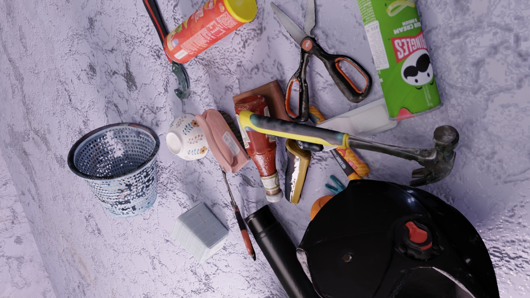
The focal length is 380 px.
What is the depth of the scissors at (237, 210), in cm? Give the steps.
Opposite edges: (222, 168), (253, 260)
Physical size parallel to the image plane ≈ 21.1 cm
Apparent size = √((253 - 222)² + (260 - 168)²) = 97 px
Distance from the camera = focal length · physical size / apparent size = 380 · 21.1 / 97 = 82.7 cm
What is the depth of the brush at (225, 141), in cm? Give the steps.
Opposite edges: (203, 112), (240, 169)
Physical size parallel to the image plane ≈ 14.3 cm
Apparent size = √((240 - 203)² + (169 - 112)²) = 68 px
Distance from the camera = focal length · physical size / apparent size = 380 · 14.3 / 68 = 79.9 cm
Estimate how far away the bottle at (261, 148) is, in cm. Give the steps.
Opposite edges: (248, 96), (274, 202)
Physical size parallel to the image plane ≈ 20.3 cm
Apparent size = √((274 - 248)² + (202 - 96)²) = 109 px
Distance from the camera = focal length · physical size / apparent size = 380 · 20.3 / 109 = 70.8 cm
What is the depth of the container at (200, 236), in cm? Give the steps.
Opposite edges: (182, 213), (217, 252)
Physical size parallel to the image plane ≈ 13.1 cm
Apparent size = √((217 - 182)² + (252 - 213)²) = 52 px
Distance from the camera = focal length · physical size / apparent size = 380 · 13.1 / 52 = 95.7 cm
